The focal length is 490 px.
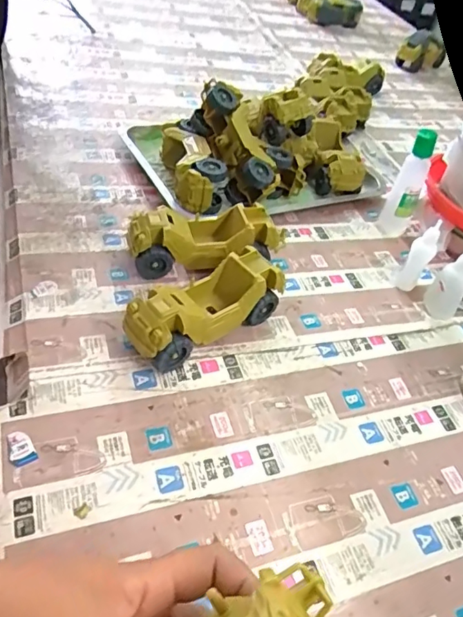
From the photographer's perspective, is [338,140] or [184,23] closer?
[338,140]

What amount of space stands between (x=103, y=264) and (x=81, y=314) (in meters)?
0.078

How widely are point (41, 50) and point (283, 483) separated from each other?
97.3cm

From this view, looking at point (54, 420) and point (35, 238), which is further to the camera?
point (35, 238)

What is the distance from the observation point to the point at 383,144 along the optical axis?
0.925m

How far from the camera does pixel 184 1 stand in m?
1.337

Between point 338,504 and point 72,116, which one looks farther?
point 72,116

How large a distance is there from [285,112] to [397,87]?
0.631m

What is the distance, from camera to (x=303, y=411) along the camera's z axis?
1.492 feet

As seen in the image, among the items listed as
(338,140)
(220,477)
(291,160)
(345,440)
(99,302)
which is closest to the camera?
(220,477)

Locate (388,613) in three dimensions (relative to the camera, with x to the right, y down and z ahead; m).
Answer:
(0.112, 0.219, 0.355)

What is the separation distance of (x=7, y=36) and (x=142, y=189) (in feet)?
1.733

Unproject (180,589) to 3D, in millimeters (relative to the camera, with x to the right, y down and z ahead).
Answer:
(-26, 140, 246)

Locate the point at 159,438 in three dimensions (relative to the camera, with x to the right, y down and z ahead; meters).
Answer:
(-0.060, 0.108, 0.410)

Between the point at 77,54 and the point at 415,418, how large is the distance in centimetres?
90.3

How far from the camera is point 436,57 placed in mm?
1270

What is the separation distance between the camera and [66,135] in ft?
2.410

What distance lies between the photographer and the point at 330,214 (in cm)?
69.6

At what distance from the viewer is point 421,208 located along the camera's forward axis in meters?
0.672

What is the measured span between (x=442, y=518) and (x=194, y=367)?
24.8cm

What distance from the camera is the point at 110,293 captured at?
51.2 centimetres

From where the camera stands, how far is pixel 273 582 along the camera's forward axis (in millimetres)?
224

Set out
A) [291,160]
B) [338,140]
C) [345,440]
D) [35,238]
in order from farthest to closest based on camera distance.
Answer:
1. [338,140]
2. [291,160]
3. [35,238]
4. [345,440]
